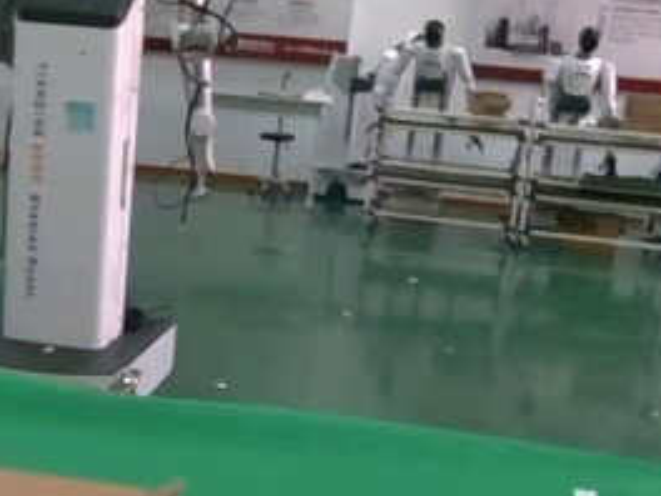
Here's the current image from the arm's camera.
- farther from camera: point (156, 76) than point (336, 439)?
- yes
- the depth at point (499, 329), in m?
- about 4.26 meters
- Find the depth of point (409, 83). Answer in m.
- about 6.23 meters
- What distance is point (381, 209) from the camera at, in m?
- about 6.30 meters
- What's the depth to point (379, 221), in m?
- about 6.24 meters
